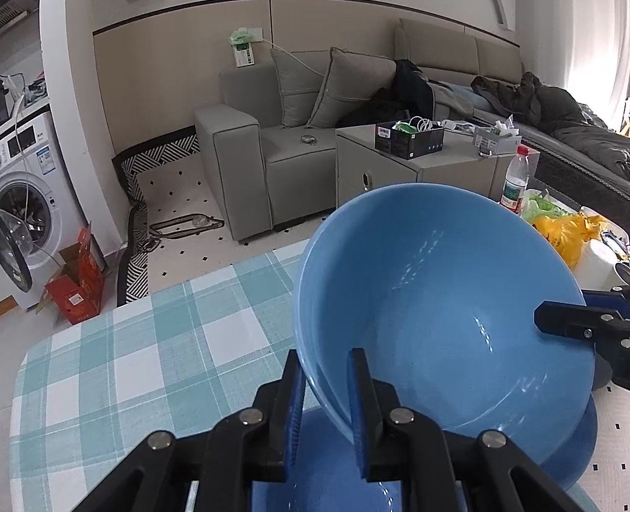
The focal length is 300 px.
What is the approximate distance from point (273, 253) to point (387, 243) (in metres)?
0.349

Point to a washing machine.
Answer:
(14, 198)

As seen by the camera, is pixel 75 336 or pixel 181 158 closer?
pixel 75 336

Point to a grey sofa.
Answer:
(269, 149)

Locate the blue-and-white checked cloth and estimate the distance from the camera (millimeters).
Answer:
(132, 370), 333 millimeters

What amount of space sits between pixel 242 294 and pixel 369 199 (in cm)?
31.9

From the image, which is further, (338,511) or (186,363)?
(186,363)

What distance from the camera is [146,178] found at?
1585 millimetres

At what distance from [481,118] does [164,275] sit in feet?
6.084

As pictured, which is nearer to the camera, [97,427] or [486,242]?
[486,242]

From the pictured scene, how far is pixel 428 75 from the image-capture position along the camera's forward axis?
5.800 feet

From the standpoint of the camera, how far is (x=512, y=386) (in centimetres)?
14.4

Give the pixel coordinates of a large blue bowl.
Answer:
(443, 306)

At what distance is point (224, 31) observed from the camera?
4.306 feet

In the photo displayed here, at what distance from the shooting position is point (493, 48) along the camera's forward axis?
1.943m

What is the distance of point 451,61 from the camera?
184.2cm

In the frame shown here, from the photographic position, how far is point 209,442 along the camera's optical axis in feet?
0.206

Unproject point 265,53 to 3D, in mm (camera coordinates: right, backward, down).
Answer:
(-296, -1458, -1185)

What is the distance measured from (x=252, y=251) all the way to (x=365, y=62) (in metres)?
1.050

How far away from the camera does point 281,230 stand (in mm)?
1366

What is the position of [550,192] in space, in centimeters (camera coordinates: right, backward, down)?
(121.6, -120.4, -36.1)
